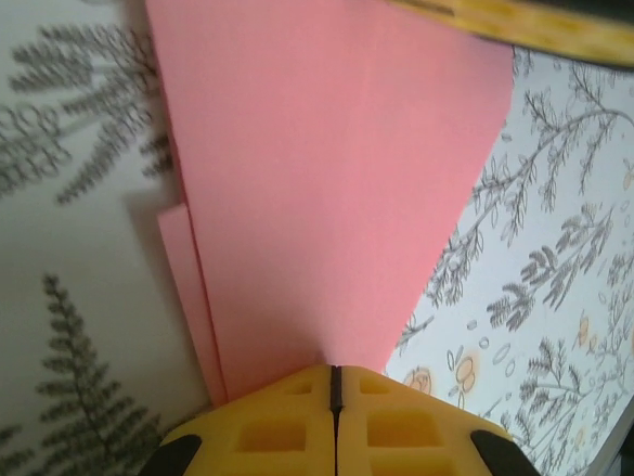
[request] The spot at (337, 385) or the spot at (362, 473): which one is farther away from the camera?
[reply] the spot at (337, 385)
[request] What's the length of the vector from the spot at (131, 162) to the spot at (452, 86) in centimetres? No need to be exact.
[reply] 8 cm
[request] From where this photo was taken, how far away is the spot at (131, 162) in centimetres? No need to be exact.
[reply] 6 cm
